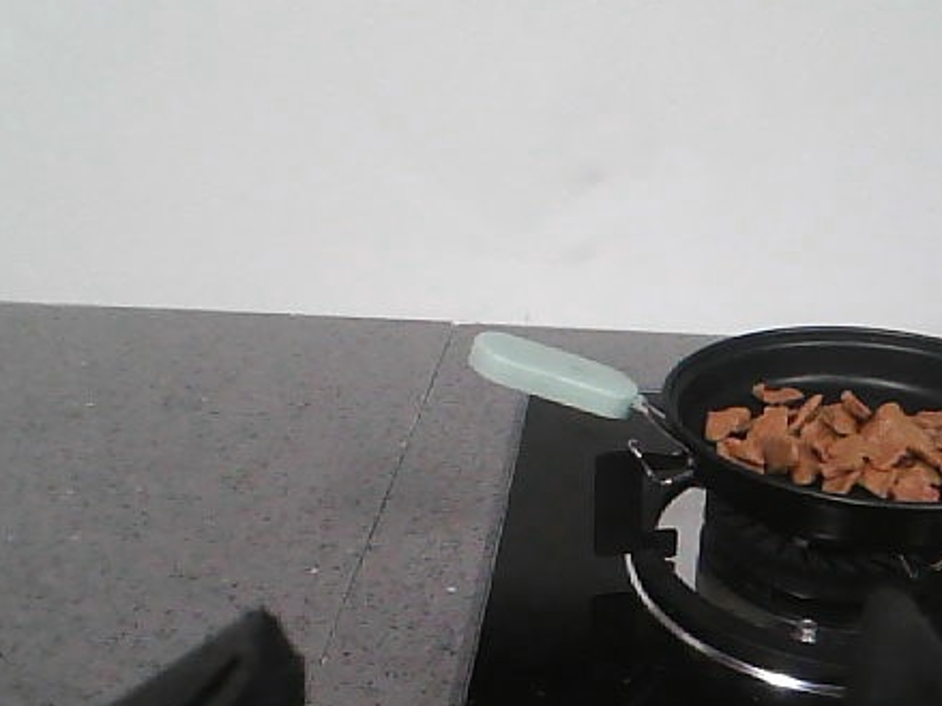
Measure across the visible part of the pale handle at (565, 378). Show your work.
True size ≈ 6.3 cm
Opposite edges: (473, 348), (634, 401)
Size in pixels = sqrt((634 - 473)^2 + (401 - 348)^2) = 169 px
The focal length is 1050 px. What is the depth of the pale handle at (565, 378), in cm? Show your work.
Depth = focal length * true size / size in pixels = 1050 * 6.3 / 169 = 39.1 cm
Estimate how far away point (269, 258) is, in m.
0.702
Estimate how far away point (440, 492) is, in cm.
53.1
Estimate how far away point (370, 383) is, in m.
0.635
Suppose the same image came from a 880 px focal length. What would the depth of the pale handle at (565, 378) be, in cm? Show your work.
Depth = focal length * true size / size in pixels = 880 * 6.3 / 169 = 32.8 cm
